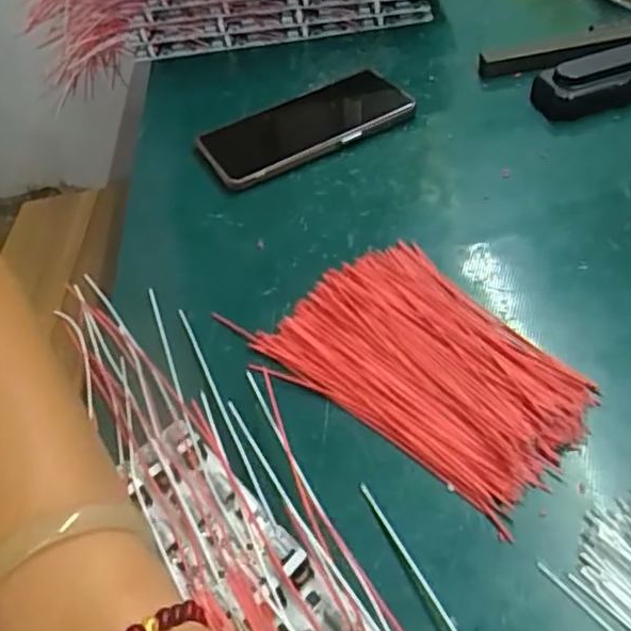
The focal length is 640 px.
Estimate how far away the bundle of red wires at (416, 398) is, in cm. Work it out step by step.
Opposite edges: (214, 314), (510, 534)
Real size parallel to the image plane ≈ 18.9 cm
Size in pixels = sqrt((510 - 214)^2 + (534 - 314)^2) = 369 px
Depth = focal length * real size / size in pixels = 640 * 18.9 / 369 = 32.8 cm
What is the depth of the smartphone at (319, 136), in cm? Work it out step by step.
Opposite edges: (211, 168), (403, 91)
Real size parallel to the image plane ≈ 16.4 cm
Size in pixels = sqrt((403 - 211)^2 + (168 - 91)^2) = 207 px
Depth = focal length * real size / size in pixels = 640 * 16.4 / 207 = 50.7 cm
